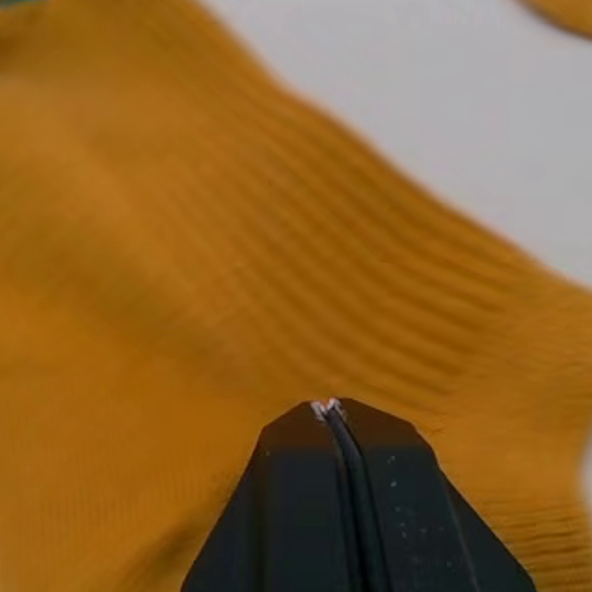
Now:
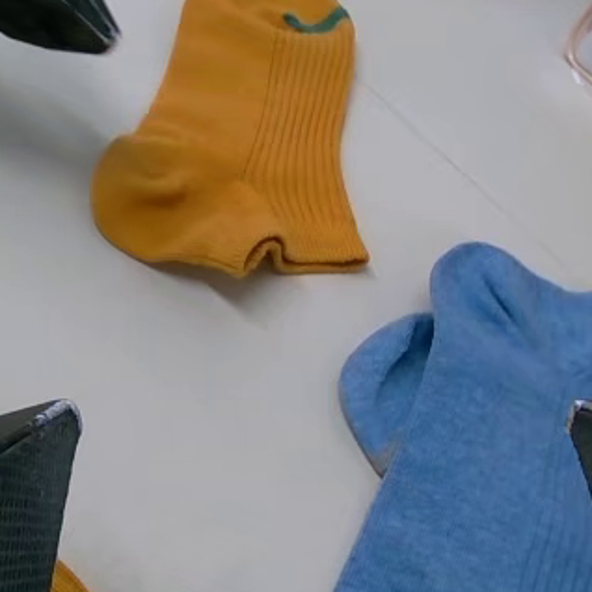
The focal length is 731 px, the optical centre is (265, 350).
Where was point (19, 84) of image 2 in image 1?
out of view
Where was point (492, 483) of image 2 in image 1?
out of view
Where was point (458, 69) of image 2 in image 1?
out of view
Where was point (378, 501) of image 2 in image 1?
out of view
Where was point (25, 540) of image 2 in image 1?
on the gripper
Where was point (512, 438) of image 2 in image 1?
out of view
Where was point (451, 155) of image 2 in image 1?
out of view
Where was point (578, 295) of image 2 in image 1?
out of view
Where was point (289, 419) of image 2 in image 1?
out of view
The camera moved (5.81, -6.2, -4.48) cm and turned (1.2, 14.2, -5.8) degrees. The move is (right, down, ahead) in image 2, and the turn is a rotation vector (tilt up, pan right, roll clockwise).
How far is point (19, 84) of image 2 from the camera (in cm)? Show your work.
Same point in image 1: out of view, so can't triangulate
Depth ≈ 27.7 cm
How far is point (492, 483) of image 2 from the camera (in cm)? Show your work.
Same point in image 1: out of view, so can't triangulate
Depth ≈ 21.0 cm
